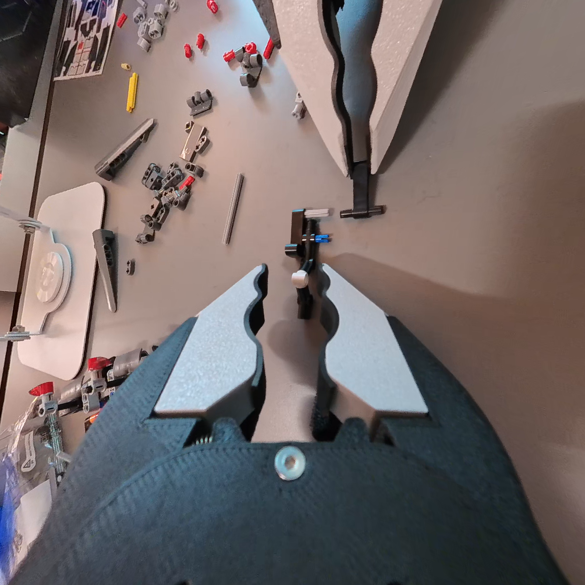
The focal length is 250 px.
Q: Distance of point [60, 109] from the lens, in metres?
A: ~0.364 metres
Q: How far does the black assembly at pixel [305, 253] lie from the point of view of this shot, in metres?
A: ~0.153 metres
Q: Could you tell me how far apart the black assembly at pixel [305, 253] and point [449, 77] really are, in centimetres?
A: ~12.2 centimetres
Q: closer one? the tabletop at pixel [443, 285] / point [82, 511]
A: point [82, 511]
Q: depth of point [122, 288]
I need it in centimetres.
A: ~24.7 centimetres
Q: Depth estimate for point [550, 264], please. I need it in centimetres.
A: ~10.8 centimetres
